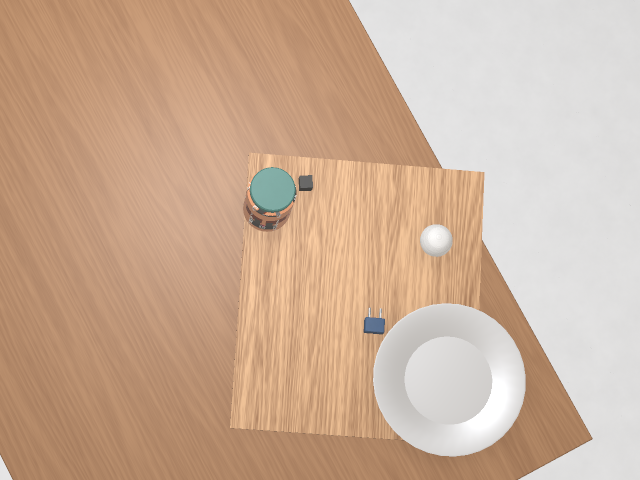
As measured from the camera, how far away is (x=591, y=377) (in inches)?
164.08

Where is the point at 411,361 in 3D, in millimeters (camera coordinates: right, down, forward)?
(158, 210, 3288)

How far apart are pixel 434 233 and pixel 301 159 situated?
27.2 cm

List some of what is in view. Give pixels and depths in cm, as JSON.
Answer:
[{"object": "jar", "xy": [269, 199], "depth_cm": 318.3}, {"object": "plug", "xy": [374, 323], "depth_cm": 328.1}]

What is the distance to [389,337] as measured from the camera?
3282mm

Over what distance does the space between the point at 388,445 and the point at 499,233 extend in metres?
1.07

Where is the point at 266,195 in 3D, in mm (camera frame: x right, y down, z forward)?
(-89, -74, 3184)

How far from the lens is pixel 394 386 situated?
10.725 feet

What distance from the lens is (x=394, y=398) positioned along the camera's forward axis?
10.706 ft

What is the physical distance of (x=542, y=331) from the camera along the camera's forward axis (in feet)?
13.71

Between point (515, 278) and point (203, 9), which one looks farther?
point (515, 278)

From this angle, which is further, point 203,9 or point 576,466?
point 576,466

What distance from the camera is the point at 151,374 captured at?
3244 mm

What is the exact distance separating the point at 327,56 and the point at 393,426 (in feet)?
2.21

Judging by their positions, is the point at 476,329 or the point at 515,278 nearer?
the point at 476,329

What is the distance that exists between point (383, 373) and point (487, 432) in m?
0.20

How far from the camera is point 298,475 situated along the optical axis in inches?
127.20

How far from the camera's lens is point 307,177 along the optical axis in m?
3.32
